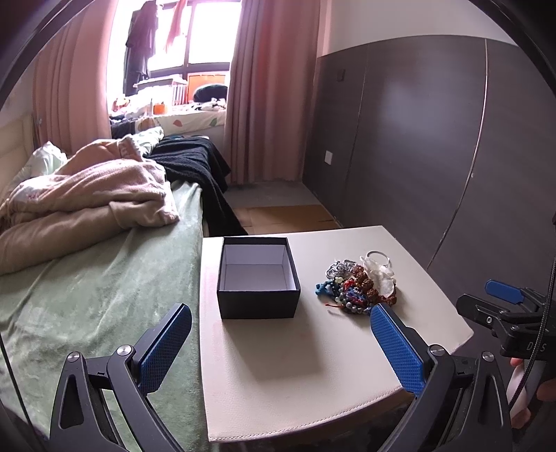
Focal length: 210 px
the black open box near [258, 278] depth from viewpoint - 33.7 centimetres.
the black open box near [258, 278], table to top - 5.8 centimetres.
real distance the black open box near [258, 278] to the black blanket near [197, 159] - 69.3 centimetres.
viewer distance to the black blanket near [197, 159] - 80.7 centimetres.
